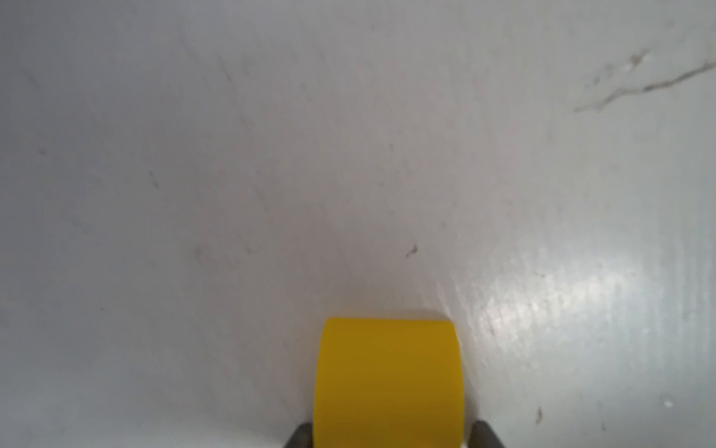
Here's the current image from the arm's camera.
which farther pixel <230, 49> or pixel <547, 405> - Pixel <547, 405>
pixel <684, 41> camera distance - 60mm
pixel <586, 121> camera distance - 65mm
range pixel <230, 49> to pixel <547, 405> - 107mm
